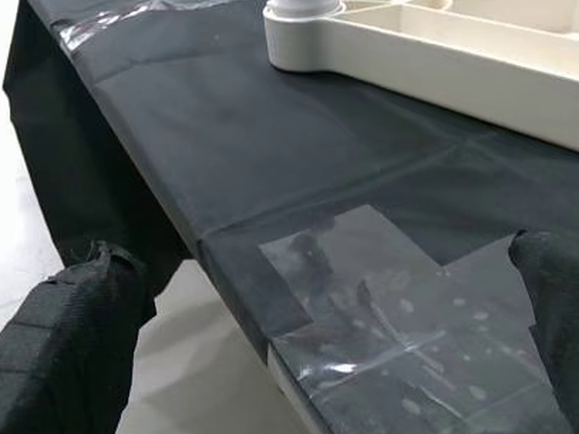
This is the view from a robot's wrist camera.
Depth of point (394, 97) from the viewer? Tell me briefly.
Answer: 347 millimetres from the camera.
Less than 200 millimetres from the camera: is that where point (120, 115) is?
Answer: no
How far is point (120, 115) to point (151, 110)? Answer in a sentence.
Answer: It's about 20 millimetres.
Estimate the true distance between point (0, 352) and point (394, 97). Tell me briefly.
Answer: Close to 306 millimetres.
